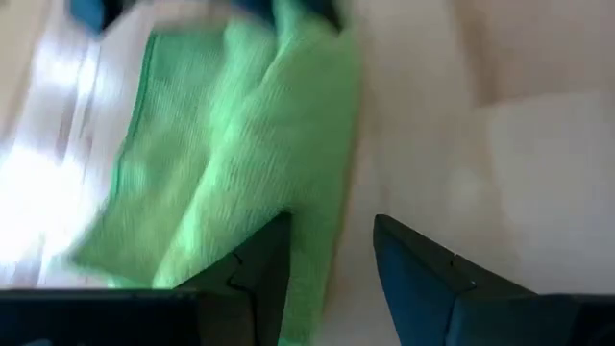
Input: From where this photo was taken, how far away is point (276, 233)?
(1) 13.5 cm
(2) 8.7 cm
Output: 2
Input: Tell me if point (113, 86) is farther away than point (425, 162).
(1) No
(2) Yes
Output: 2
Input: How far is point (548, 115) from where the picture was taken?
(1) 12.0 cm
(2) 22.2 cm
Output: 1
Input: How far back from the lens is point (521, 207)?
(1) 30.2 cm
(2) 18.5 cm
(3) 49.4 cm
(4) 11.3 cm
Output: 4
